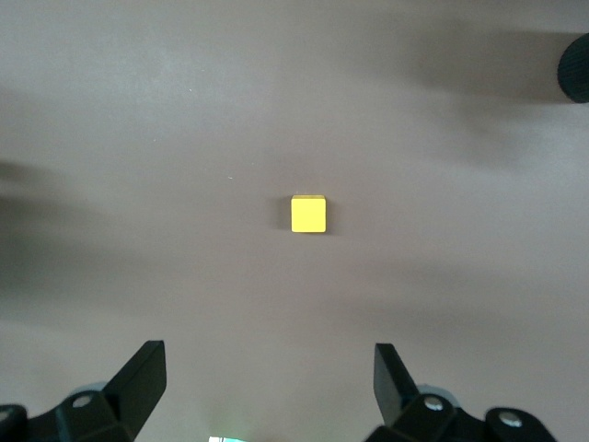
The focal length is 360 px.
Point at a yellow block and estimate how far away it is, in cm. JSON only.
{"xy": [307, 215], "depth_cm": 52.3}
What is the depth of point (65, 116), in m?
0.557
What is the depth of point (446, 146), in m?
0.543
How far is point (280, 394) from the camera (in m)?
0.634
